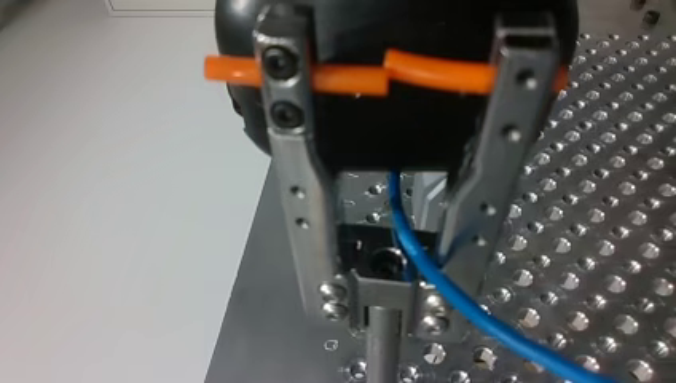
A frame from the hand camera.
The 3D distance between the surface at <385, 197> and the surface at <157, 59> comes to 0.22 meters.
From the viewpoint of this photo, the surface at <459, 324> is 0.09 meters away.
The estimated distance from the surface at <466, 259> to the surface at <557, 173> is 0.22 meters.
The straight-line distance between the surface at <625, 221> and the surface at <157, 179> is 0.25 meters.
